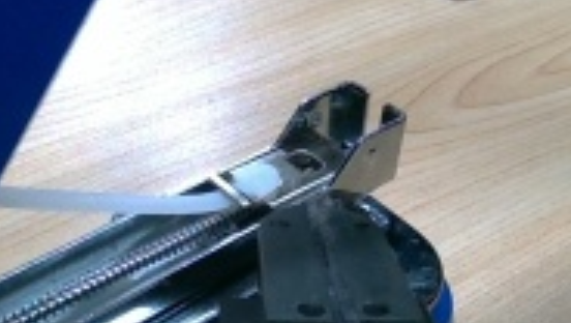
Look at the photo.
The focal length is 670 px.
Roughly how far is the surface at column 553, row 159 from the surface at column 234, row 32 in the actual scene, in cm?
=> ~11.2cm.
Roughly how far is the surface at column 519, row 256 from the surface at column 94, row 321 in the actual scene, in cm?
=> ~10.4cm.
Roughly how far is the surface at column 265, row 212 from the surface at column 569, row 131 in the actual scene, in cm?
=> ~12.9cm.
Estimate depth: the surface at column 63, row 181. [cm]
=> ~16.2cm.
What depth would a depth sensor at the camera report for the surface at column 94, row 321, in cm?
=> ~8.2cm.
Give me the range from the camera to the surface at column 519, row 256. [cm]
=> ~15.3cm.
distance camera the surface at column 553, row 159
[cm]
=> ~18.5cm.
